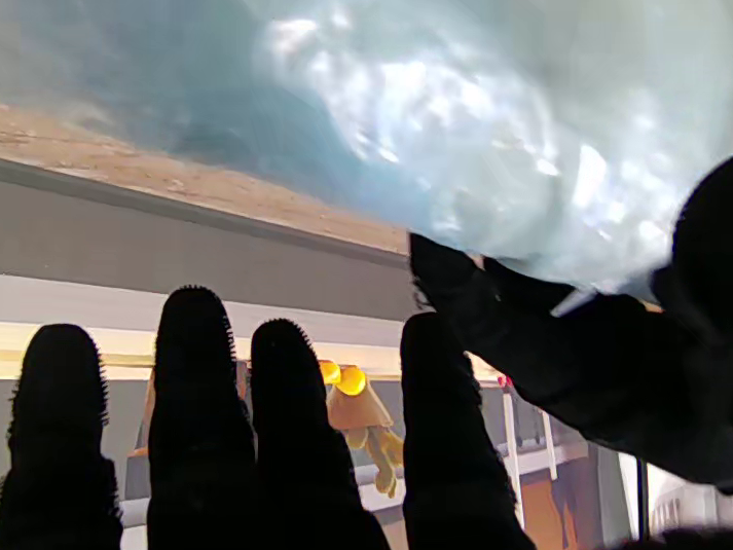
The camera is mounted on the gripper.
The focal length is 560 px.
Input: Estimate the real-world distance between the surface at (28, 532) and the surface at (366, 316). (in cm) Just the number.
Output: 59.5
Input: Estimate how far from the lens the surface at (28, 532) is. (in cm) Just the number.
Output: 8.1
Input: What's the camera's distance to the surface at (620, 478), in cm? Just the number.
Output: 118.3
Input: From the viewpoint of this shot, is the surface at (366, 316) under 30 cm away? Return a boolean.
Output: false
